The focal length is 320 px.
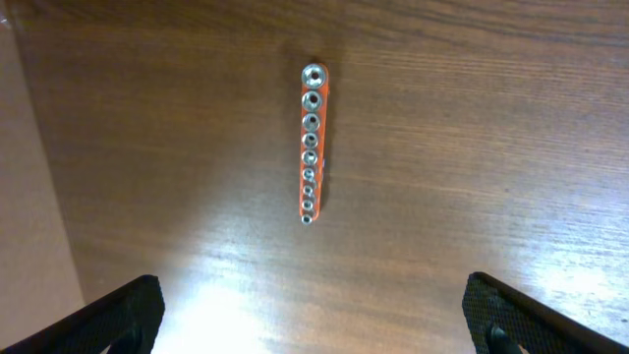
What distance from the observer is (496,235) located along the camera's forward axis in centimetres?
25.0

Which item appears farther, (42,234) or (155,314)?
(42,234)

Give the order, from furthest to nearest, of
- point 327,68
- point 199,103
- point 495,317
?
point 199,103
point 327,68
point 495,317

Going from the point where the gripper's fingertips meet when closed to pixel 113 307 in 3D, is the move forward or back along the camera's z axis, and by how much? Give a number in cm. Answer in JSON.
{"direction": "back", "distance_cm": 2.2}

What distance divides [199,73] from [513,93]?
0.225 meters

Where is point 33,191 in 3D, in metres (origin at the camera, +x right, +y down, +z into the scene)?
(-0.261, 0.013, 0.292)

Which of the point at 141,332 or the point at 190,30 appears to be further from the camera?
the point at 190,30

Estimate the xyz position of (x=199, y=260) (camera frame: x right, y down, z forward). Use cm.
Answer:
(-11.4, 8.0, 31.0)

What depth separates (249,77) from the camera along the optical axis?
0.238 metres

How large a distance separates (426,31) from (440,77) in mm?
31

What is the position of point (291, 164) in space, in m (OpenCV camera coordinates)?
(-0.019, -0.010, 0.258)

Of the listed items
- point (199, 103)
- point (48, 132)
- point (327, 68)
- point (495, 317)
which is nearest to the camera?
point (495, 317)

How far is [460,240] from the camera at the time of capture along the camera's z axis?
257 mm

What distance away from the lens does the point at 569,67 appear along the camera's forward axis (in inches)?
7.95

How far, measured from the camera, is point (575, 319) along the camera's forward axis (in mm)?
265

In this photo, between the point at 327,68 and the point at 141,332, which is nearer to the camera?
the point at 141,332

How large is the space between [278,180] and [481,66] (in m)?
0.169

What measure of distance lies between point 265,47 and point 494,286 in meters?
0.207

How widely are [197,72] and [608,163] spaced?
30.3 cm

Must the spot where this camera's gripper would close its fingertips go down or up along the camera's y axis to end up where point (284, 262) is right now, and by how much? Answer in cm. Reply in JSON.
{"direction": "down", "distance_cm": 4.4}

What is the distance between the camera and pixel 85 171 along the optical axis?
29.5cm

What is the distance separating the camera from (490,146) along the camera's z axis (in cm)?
22.7

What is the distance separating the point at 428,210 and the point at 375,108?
0.091 meters

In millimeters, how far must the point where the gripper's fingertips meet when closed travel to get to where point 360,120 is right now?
163

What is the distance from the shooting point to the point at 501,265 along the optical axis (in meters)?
0.259

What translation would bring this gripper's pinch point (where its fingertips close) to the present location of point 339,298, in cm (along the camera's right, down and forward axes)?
(2.3, 7.9, 20.3)

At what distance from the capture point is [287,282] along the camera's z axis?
0.991ft
